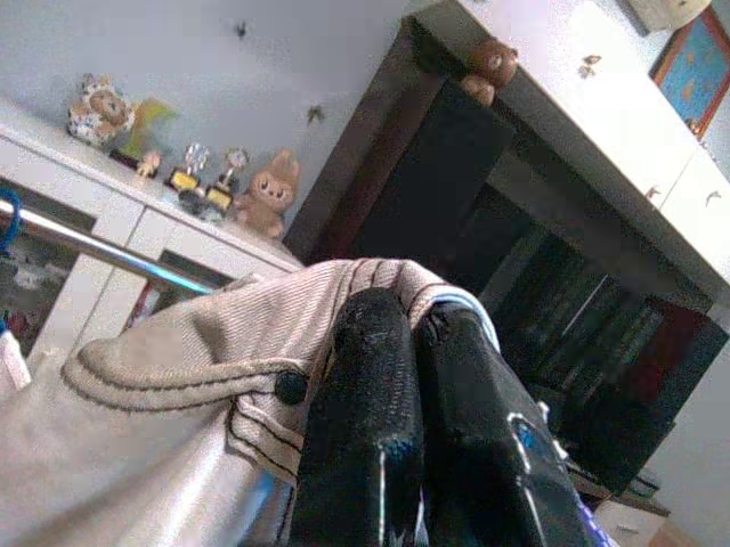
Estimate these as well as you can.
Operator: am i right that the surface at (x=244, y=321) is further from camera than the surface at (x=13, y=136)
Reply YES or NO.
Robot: NO
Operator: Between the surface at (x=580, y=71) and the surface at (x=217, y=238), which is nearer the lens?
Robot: The surface at (x=217, y=238)
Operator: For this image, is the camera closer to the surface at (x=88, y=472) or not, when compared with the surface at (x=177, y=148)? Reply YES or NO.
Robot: YES
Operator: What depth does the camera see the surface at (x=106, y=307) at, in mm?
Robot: 894mm
